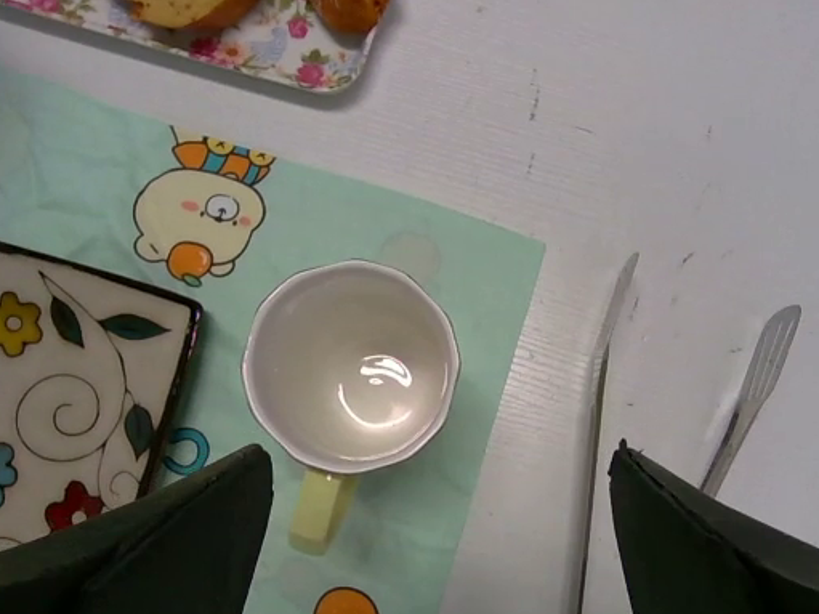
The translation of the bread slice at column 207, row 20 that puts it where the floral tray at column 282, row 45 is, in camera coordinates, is 0.036m to the right, 0.004m down and 0.019m forward.
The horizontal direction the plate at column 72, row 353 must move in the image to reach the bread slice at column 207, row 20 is right.
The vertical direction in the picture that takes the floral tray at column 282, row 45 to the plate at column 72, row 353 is down.
